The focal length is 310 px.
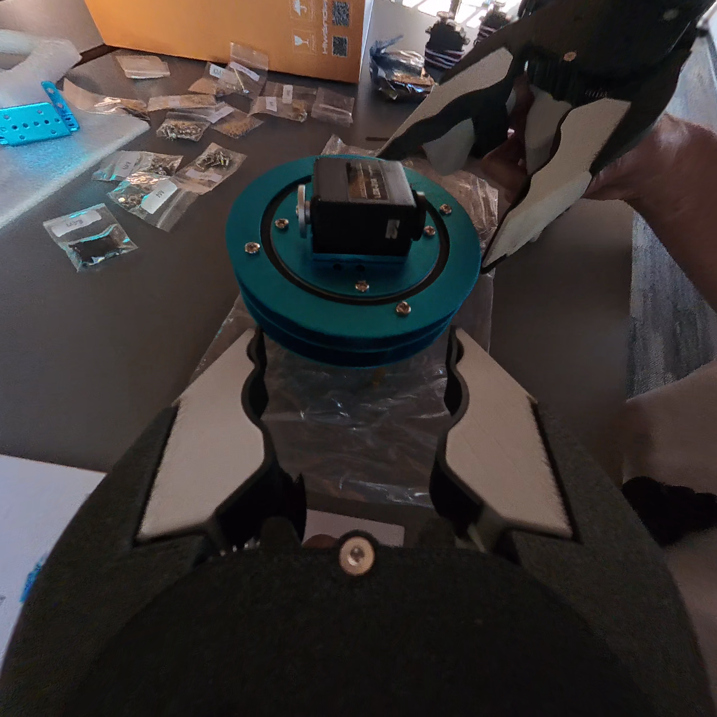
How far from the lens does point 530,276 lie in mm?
250

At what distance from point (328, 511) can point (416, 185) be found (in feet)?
0.580

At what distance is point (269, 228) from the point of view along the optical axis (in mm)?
143

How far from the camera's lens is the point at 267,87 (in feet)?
1.101

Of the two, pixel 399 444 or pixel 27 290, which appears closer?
pixel 399 444

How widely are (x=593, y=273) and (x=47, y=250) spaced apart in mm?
414

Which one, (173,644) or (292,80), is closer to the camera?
(173,644)

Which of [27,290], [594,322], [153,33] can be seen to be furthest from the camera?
[153,33]

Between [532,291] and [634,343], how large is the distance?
52.71 inches

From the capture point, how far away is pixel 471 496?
0.216 ft

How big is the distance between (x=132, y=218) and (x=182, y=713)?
0.288 metres

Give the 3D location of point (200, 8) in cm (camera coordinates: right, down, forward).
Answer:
(-16.0, -35.6, 31.3)

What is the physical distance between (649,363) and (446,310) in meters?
1.478

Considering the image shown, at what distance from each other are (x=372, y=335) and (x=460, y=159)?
0.610 ft

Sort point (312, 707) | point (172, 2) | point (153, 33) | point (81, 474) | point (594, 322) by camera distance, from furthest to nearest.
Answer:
point (153, 33), point (172, 2), point (594, 322), point (81, 474), point (312, 707)

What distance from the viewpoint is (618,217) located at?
0.298 meters

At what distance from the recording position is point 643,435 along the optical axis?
0.198m

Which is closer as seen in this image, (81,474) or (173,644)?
(173,644)

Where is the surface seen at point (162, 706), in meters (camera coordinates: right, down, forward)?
(-0.024, 0.042, 0.038)

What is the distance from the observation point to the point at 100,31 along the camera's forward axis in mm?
336

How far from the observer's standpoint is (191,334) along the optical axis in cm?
19.7

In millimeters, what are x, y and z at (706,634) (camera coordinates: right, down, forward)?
(142, 113, 127)

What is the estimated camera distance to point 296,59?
343mm
